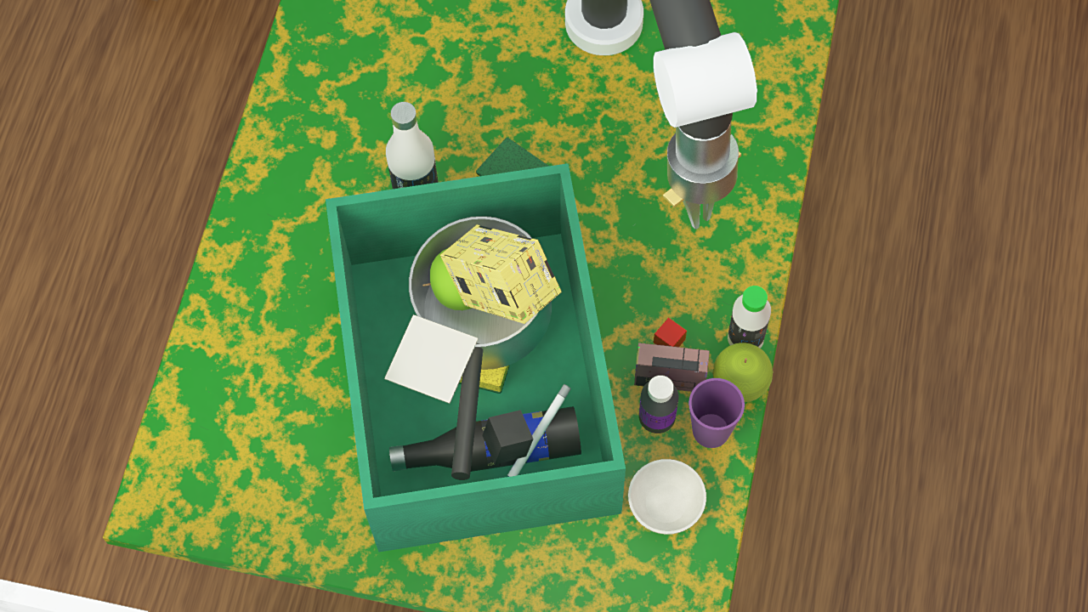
[request] hey which is further back, the box at (x=671, y=365) or point (x=140, y=116)
[reply] Point (x=140, y=116), by depth.
[request] hey which is further back, point (x=976, y=220) or the tile at (x=431, y=359)
[reply] Point (x=976, y=220), by depth.
[request] hey which is further back, point (x=518, y=498) or point (x=853, y=308)
[reply] Point (x=853, y=308), by depth.
[request] What's the z-distance of the bottle at (x=658, y=405) from the camera (meters)?
[reply] About 2.16 m from the camera.
[request] From the camera, how far is point (x=454, y=222) (meters)?
[reply] Maybe 2.20 m.
